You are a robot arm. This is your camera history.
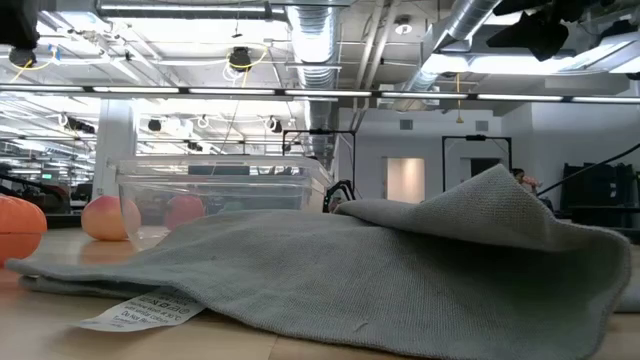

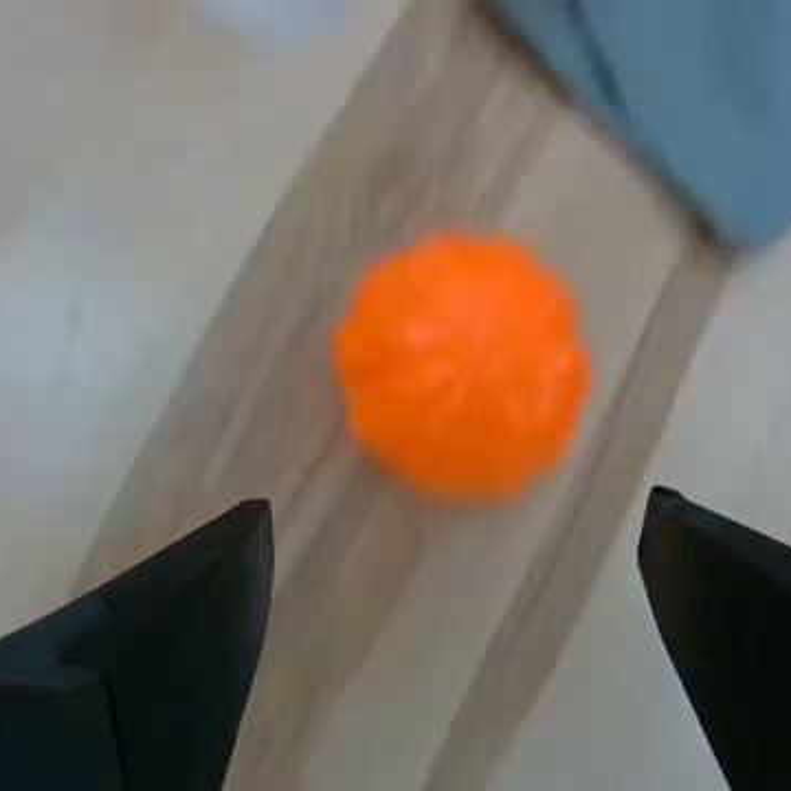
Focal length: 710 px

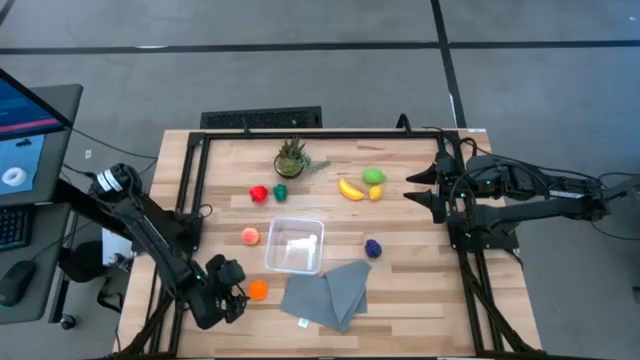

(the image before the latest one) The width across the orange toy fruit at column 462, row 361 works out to 5 centimeters.
